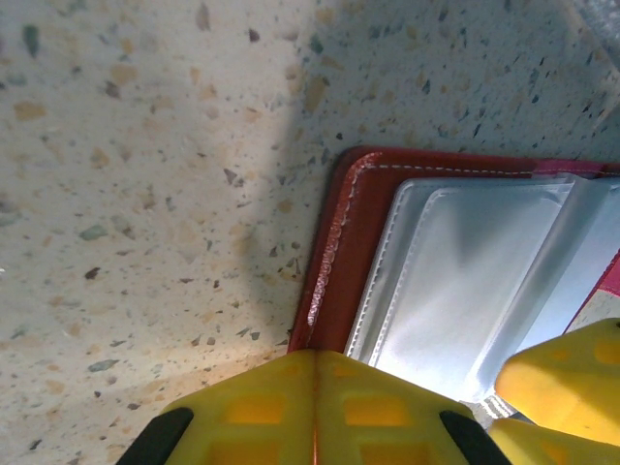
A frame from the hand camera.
How far away from the viewer does the speckled table near (146, 194) sit? Report lengths in cm. No need to be exact. Digits only.
=> 6
What's the camera depth reading for point (542, 109)? Report lengths in cm. No need to be exact. Digits only.
=> 9
Estimate depth: point (366, 100). Report lengths in cm. No need to be exact. Digits only.
=> 7
Compare point (104, 404) with point (514, 169): which one is closer to the camera?
=> point (104, 404)
Give me the depth of point (258, 376). Report lengths in cm. No need to be exact. Digits only.
=> 7
Let me know whether point (379, 392) is farther from the camera than 10 cm. Answer yes or no.
=> no
